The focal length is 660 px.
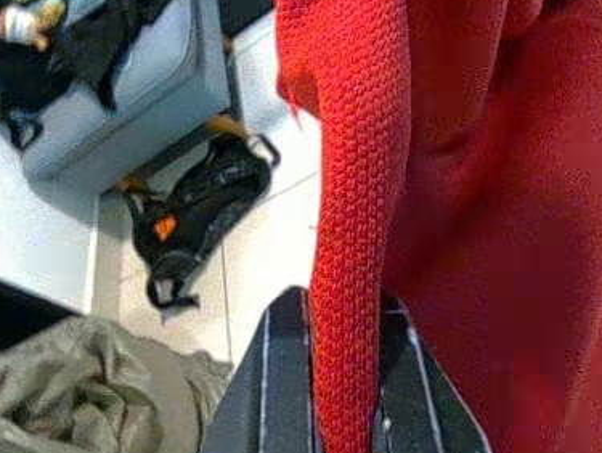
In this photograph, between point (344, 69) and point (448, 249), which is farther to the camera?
point (448, 249)

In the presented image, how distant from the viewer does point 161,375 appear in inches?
41.89

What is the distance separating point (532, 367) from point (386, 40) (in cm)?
7.5

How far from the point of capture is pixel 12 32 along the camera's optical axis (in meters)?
1.345

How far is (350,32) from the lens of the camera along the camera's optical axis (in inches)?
3.24

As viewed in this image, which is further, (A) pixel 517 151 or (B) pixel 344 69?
(A) pixel 517 151

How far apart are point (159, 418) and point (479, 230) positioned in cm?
97.9

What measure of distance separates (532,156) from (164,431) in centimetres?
99.4

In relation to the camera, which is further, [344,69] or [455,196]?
[455,196]

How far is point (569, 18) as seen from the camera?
0.449ft

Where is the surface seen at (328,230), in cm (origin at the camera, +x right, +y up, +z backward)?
(0.3, 0.0, -7.8)

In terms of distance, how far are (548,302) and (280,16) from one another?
3.00 inches

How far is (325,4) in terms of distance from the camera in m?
0.088

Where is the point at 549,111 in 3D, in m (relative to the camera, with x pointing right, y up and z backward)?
(0.050, 0.023, -0.132)

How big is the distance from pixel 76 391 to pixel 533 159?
0.975m

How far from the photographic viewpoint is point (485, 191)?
126mm

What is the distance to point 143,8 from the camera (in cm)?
138.1

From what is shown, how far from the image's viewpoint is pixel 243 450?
6.9 centimetres

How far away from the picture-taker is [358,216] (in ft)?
0.252

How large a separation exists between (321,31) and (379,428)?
50 millimetres

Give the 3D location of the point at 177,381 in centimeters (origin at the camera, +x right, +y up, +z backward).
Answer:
(-20.9, -26.0, -109.1)
